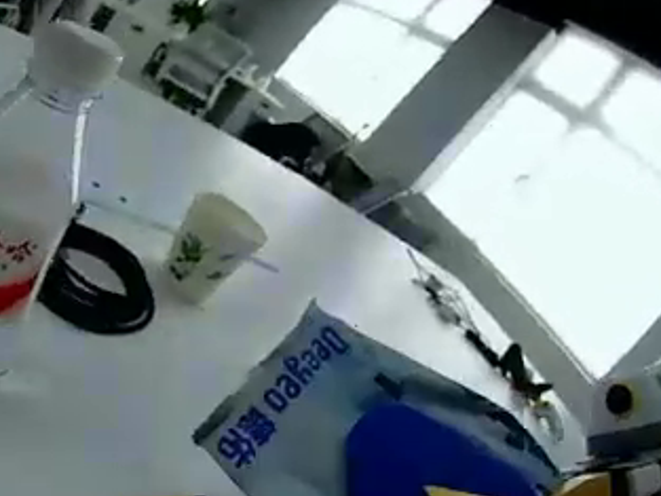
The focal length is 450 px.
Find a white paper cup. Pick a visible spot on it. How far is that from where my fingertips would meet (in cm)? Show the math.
Where the fingertips would meet: pixel (289, 479), depth ≈ 12.4 cm
White paper cup: pixel (218, 239), depth ≈ 35.8 cm
Ahead = object depth − fingertip depth = 35.8 − 12.4 = 23.4 cm
Right of the fingertips ≈ -6.2 cm
Down from the fingertips ≈ -10.5 cm
Straight-line distance = √(ahead² + right² + down²) = √(23.4² + (-6.2)² + (-10.5)²) = 26.4 cm
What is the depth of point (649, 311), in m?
1.823
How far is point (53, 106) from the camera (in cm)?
12.5
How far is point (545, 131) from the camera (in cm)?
236.6
